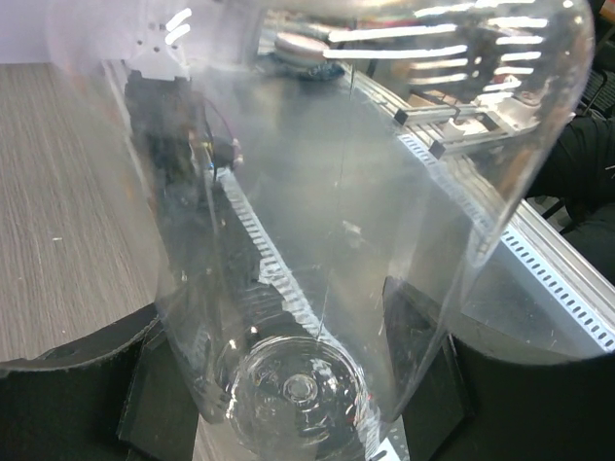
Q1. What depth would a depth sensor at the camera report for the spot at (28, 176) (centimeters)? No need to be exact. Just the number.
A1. 45

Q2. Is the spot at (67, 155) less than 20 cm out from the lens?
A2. No

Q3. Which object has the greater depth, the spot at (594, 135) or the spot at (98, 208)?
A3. spot at (594, 135)

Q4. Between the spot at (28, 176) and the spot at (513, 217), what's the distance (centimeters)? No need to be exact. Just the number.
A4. 69

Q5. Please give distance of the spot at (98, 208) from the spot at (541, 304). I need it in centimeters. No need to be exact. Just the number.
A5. 59

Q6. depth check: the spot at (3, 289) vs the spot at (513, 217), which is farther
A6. spot at (513, 217)

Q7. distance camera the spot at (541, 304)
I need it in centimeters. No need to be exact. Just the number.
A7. 52

